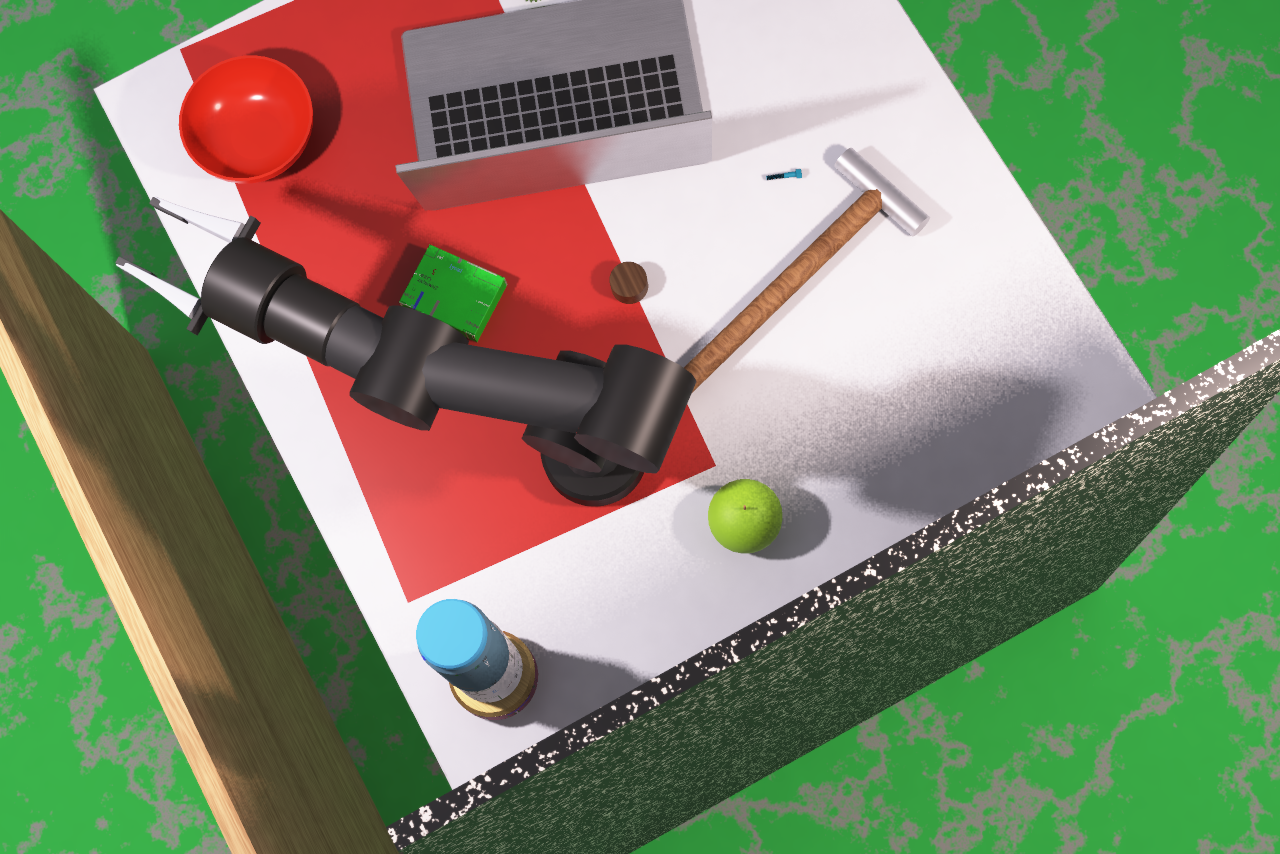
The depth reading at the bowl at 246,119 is 209 cm.
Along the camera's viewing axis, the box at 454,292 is 201 cm out.
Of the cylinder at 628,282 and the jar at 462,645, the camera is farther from the cylinder.
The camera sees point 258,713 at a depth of 216 cm.
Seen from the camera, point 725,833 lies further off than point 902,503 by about 63 cm.
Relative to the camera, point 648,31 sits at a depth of 208 cm.
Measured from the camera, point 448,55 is 209 cm away.
